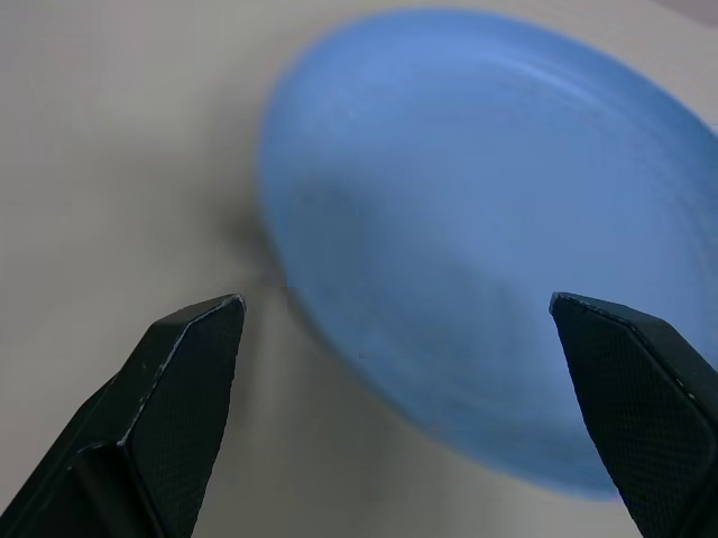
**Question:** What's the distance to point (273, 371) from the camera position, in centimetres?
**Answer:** around 11.0 centimetres

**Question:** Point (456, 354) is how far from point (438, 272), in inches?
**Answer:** around 1.0 inches

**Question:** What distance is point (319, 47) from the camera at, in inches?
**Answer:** around 6.4 inches

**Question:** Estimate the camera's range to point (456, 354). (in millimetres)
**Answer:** around 121 millimetres

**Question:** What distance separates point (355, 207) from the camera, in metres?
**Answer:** around 0.141 metres

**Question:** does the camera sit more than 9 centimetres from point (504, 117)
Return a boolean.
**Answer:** true

